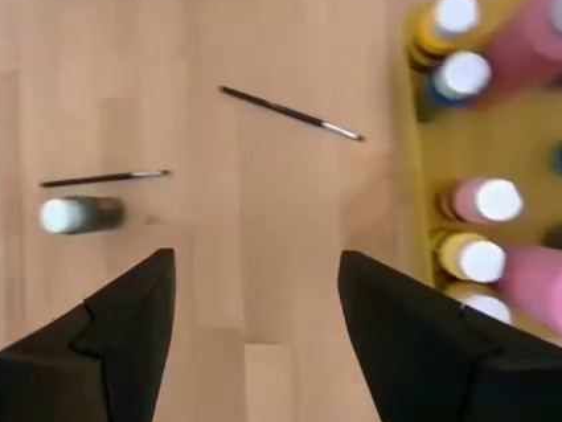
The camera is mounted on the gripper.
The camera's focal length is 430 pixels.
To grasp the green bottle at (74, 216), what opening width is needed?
roughly 31 mm

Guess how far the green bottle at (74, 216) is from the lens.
roughly 344 mm

